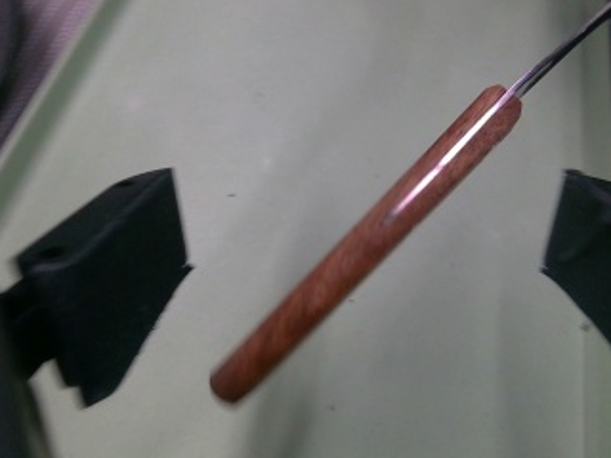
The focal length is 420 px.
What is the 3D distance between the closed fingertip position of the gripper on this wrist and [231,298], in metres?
0.086

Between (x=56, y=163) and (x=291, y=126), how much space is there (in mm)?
107

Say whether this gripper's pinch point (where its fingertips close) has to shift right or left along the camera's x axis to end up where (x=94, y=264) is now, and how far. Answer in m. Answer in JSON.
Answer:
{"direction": "left", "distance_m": 0.047}

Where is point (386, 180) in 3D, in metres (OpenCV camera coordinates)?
(0.039, -0.023, 0.193)

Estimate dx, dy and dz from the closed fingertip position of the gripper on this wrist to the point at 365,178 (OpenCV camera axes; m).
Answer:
(0.015, -0.019, 0.087)

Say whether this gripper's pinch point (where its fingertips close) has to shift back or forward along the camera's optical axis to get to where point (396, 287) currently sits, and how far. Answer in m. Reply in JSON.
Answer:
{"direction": "forward", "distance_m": 0.068}

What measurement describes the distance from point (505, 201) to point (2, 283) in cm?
21.9

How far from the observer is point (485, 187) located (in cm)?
19.2

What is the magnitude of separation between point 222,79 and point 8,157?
9.9 cm

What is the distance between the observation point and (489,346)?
0.545 feet

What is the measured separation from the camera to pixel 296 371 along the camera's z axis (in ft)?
0.535

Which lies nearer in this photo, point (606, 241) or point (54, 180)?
point (606, 241)

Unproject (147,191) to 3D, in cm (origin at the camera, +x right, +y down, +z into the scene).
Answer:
(-3.0, -0.7, 8.3)

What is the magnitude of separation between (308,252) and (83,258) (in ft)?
0.390

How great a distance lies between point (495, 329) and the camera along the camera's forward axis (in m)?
0.169

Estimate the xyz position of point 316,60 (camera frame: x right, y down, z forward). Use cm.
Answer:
(0.6, -8.9, 21.9)

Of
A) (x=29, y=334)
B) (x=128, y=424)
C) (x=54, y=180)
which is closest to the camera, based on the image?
(x=29, y=334)

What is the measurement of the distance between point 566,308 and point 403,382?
0.080 m

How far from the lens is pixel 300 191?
191 mm

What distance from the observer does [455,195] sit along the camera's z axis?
7.52 inches

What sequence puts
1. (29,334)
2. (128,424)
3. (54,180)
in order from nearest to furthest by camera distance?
(29,334) < (128,424) < (54,180)

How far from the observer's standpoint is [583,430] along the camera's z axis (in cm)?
15.4

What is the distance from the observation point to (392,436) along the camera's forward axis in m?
0.154

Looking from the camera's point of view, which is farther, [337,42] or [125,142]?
[337,42]

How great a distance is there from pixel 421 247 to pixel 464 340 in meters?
0.043

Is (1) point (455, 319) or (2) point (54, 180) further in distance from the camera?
(2) point (54, 180)

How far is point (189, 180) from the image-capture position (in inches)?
7.58
